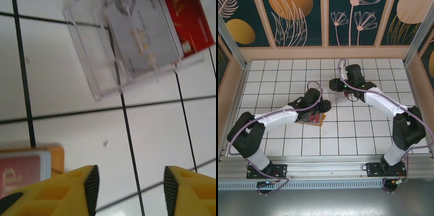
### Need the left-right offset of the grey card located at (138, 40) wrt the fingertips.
9 millimetres right

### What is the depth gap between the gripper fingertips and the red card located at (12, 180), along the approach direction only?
29 millimetres

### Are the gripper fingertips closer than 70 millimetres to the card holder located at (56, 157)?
no

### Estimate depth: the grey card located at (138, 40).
189 millimetres

